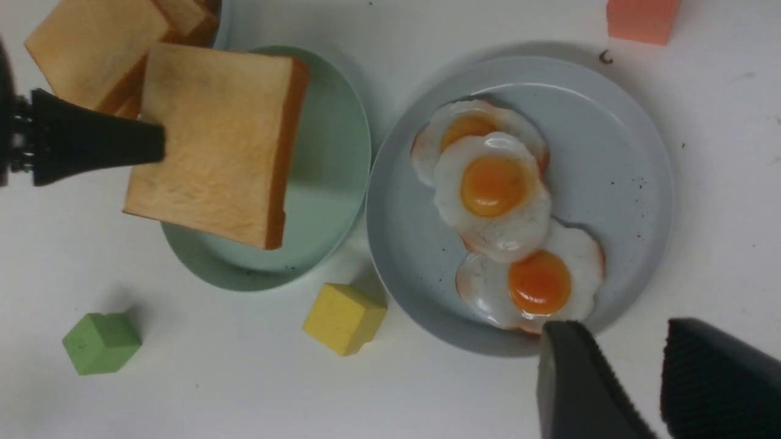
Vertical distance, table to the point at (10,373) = 0.0 inches
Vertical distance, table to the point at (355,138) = 0.0 inches
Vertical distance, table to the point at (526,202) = 0.7 inches
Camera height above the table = 13.8 inches
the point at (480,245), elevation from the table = 0.7 inches
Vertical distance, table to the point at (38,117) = 5.7 inches
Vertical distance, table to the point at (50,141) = 5.3 inches
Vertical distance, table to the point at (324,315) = 1.4 inches
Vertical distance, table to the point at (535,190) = 0.7 inches
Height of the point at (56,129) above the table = 5.3 inches
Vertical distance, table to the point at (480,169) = 0.9 inches
